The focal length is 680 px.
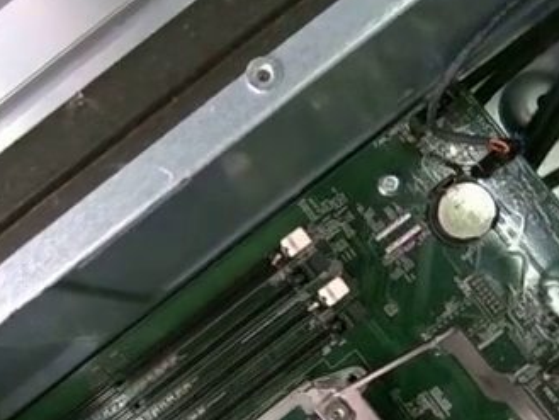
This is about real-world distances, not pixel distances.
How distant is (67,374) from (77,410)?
0.043 feet

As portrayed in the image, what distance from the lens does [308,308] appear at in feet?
0.76

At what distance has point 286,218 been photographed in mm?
240

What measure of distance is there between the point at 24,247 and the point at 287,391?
0.513ft

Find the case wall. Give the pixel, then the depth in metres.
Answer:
(228, 135), 0.093 metres

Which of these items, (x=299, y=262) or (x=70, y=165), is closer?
(x=70, y=165)

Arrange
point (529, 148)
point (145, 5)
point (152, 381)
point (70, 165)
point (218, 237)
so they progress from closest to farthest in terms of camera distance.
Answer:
1. point (70, 165)
2. point (218, 237)
3. point (152, 381)
4. point (529, 148)
5. point (145, 5)

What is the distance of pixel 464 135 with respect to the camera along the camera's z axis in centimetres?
23.3

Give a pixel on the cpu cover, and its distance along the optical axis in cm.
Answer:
(517, 403), 22.9 cm

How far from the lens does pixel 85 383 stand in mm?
231

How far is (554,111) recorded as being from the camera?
0.837ft

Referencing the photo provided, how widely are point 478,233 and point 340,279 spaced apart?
0.05m

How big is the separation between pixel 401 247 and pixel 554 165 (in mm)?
70

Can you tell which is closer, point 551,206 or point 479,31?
point 479,31

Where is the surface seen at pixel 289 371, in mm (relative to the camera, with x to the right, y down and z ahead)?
(4, 56, 229)

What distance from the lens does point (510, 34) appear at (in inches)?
10.27

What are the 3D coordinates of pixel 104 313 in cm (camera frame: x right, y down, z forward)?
(-5.1, 3.0, 19.3)

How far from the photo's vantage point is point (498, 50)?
0.877ft

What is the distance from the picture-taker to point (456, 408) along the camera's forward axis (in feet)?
0.76
